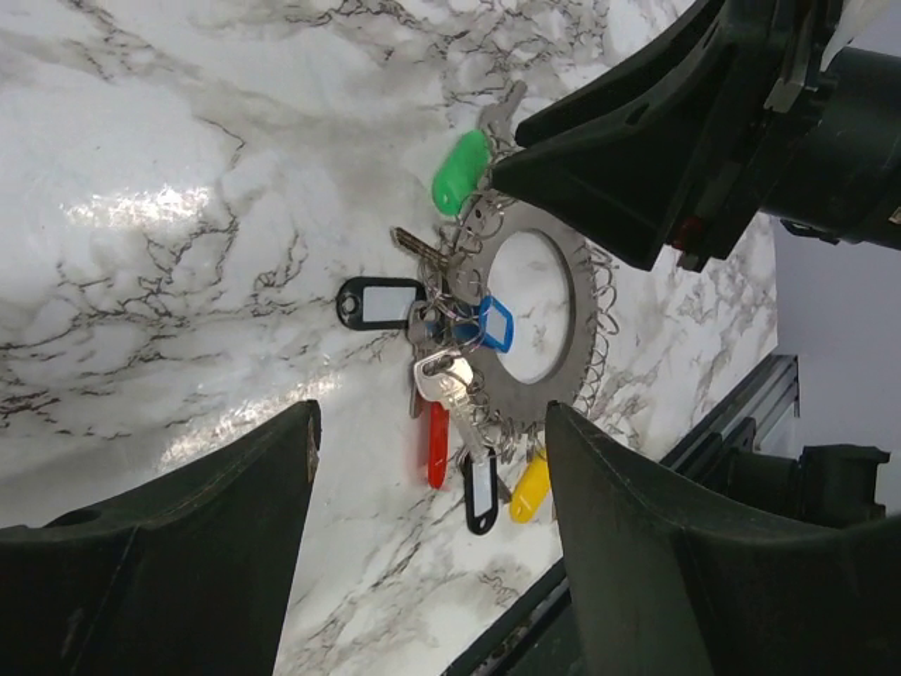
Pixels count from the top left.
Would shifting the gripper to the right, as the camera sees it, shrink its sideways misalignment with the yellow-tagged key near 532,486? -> Yes
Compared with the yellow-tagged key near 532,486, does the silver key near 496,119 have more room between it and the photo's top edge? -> No
